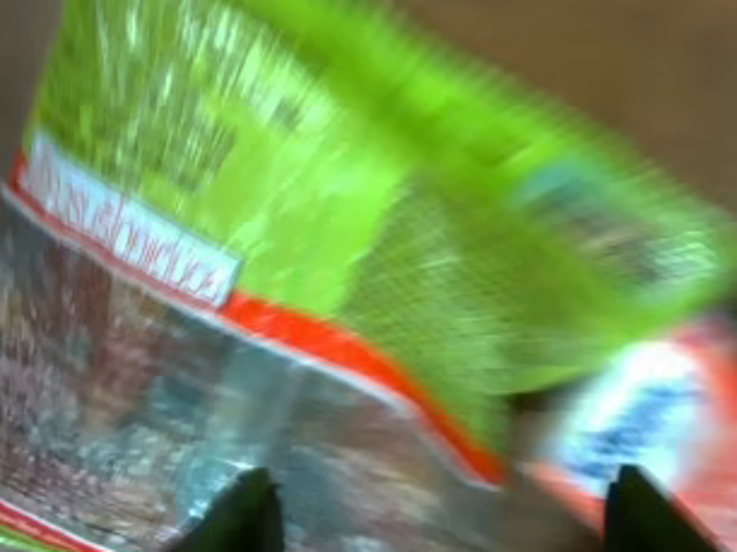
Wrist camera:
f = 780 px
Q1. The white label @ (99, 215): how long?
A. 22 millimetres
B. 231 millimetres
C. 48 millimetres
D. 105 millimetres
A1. C. 48 millimetres

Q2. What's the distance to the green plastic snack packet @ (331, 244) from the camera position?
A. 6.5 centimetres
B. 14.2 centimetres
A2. B. 14.2 centimetres

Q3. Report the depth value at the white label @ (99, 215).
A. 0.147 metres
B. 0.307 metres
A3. A. 0.147 metres

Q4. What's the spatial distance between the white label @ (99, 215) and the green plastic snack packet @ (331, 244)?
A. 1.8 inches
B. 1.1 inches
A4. A. 1.8 inches

